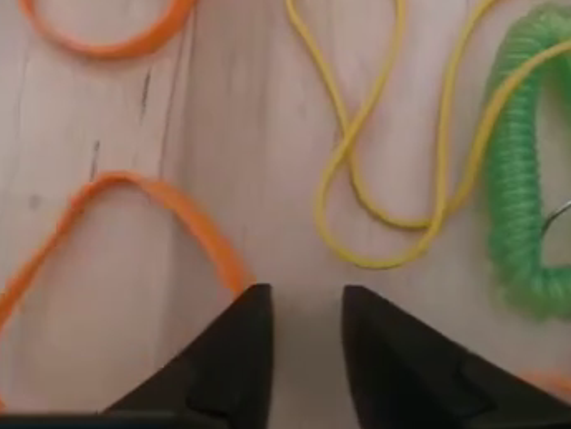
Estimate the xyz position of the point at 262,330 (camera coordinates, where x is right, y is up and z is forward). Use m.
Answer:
(-0.004, -0.019, 0.086)

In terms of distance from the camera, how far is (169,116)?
12.0 cm

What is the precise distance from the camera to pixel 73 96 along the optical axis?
0.12 meters

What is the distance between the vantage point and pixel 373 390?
3.34 inches

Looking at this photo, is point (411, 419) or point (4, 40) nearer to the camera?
point (411, 419)

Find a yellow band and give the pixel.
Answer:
(355, 128)

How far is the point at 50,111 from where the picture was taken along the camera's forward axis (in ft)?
0.40

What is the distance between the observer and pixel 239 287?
0.11 meters

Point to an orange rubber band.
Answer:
(225, 255)

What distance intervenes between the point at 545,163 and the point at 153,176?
8.1 cm

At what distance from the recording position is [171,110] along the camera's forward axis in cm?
12.0

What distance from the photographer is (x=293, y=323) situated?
0.11 m

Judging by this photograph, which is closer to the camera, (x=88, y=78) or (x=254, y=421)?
(x=254, y=421)

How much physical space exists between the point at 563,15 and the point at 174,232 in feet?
0.30

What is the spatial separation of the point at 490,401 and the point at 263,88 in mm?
80

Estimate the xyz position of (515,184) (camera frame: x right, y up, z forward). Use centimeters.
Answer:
(4.4, 0.6, 10.4)

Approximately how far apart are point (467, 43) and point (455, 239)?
42 millimetres

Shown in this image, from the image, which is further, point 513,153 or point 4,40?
point 4,40

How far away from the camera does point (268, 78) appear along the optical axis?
0.390 feet
